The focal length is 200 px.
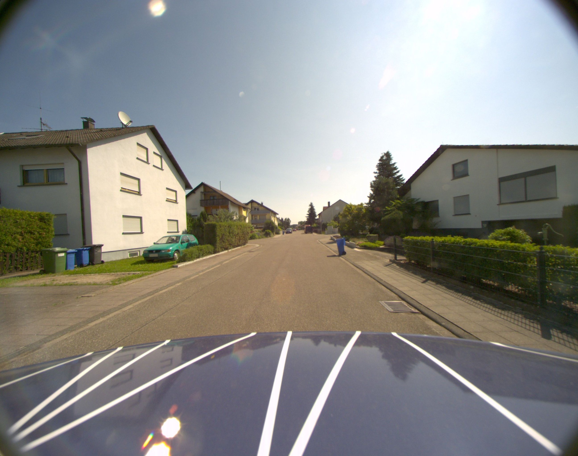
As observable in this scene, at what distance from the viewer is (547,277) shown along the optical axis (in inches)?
129

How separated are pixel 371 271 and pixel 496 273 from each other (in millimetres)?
3491

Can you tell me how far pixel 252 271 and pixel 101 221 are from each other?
34.0ft

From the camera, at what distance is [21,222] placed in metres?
8.65

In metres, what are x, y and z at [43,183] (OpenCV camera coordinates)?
(-14.15, -2.70, 11.65)

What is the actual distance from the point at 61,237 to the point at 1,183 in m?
4.60

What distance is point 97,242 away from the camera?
11.5m

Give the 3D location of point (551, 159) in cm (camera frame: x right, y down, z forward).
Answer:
(1322, -357, 1026)

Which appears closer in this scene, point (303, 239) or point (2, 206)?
point (2, 206)

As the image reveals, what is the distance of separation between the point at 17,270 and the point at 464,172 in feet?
84.9

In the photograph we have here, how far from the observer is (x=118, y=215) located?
42.6 ft

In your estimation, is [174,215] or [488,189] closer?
[488,189]

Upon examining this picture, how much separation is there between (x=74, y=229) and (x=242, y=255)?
9196mm

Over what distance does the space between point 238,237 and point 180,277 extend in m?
9.16

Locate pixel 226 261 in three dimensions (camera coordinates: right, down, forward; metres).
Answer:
(-3.53, 1.73, 11.27)

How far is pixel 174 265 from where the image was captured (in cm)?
982

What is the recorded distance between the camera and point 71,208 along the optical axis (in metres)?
11.2

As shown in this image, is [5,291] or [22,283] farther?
[22,283]

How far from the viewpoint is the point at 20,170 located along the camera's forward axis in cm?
1127

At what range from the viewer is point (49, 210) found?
1120 cm

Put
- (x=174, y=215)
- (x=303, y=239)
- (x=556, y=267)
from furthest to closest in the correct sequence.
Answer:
1. (x=303, y=239)
2. (x=174, y=215)
3. (x=556, y=267)

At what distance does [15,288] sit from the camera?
683 cm

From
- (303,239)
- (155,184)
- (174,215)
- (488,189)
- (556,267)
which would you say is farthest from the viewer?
(303,239)
